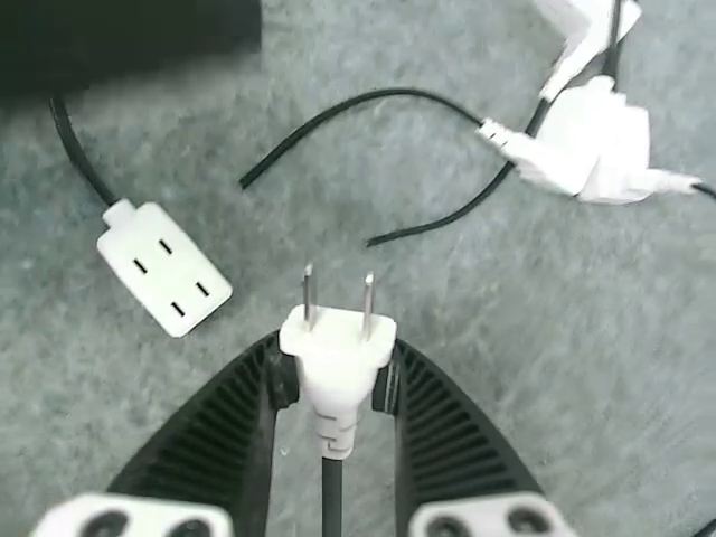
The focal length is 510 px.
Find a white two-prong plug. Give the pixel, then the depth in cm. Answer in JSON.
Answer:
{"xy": [337, 356], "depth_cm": 12.2}

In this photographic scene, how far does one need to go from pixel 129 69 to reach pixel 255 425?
18.4 centimetres

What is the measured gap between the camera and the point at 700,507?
31.4 centimetres

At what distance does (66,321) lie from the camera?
216 mm

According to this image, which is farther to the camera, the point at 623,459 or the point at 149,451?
the point at 623,459

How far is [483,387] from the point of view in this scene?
0.266 metres

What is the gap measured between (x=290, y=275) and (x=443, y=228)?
0.082 meters

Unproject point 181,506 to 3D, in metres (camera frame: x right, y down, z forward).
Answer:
(-0.026, 0.036, 0.077)

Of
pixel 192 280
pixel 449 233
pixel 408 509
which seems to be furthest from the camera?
pixel 449 233

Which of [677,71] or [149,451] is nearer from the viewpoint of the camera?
[149,451]

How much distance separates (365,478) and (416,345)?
69 mm

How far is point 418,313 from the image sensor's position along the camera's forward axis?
25.6 centimetres

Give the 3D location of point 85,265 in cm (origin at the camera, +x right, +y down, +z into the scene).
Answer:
(-11.4, 0.0, 21.8)

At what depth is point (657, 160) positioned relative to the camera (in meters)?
0.298

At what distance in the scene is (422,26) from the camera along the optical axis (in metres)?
0.258

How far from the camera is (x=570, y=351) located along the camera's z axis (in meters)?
0.281

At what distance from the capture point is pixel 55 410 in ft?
0.702

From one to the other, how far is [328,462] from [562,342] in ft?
0.603

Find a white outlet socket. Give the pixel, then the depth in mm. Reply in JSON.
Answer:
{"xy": [163, 265], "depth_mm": 210}
